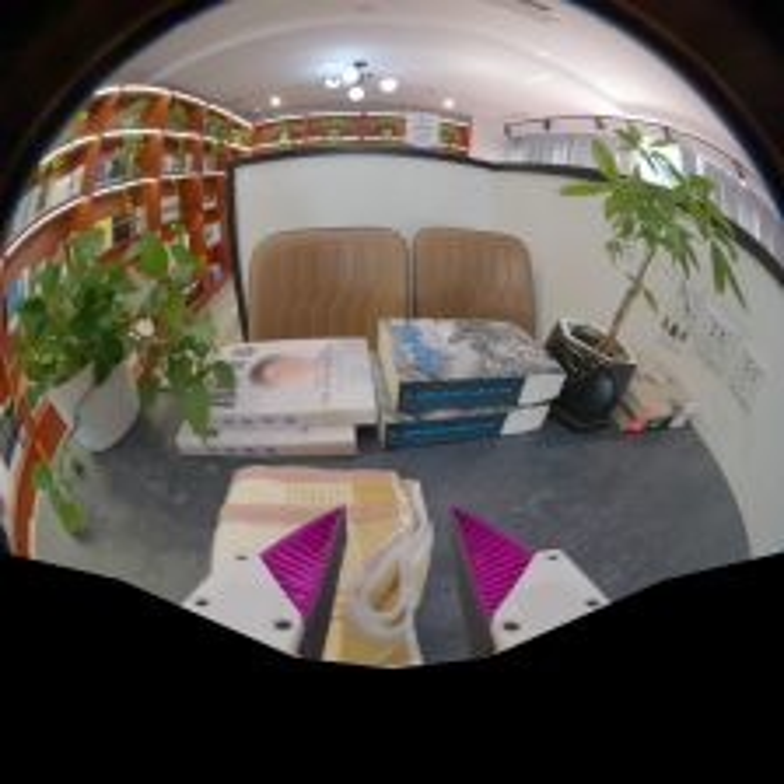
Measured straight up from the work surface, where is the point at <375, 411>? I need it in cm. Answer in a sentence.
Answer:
It's 4.3 cm up.
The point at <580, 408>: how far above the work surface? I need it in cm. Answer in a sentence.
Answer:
It's 3.9 cm up.
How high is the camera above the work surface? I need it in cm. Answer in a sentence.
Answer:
The camera is at 25.7 cm.
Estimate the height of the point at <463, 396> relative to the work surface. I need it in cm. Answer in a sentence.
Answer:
Its height is 6.2 cm.
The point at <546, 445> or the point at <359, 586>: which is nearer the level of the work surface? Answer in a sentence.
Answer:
It's the point at <546, 445>.
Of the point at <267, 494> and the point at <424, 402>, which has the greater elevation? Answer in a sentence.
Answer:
The point at <424, 402> is higher.
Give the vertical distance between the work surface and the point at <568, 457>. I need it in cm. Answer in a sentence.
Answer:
It's 0.0 cm up.
